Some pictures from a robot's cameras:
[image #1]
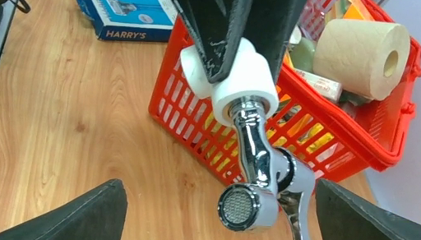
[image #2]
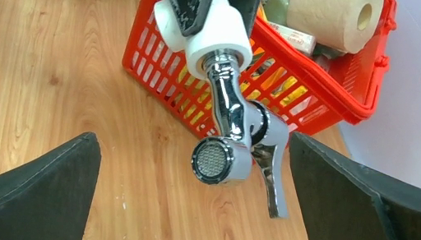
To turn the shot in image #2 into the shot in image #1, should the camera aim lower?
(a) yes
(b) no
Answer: (b) no
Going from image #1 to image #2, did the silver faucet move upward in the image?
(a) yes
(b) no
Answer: (a) yes
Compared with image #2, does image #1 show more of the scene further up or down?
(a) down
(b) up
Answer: (b) up
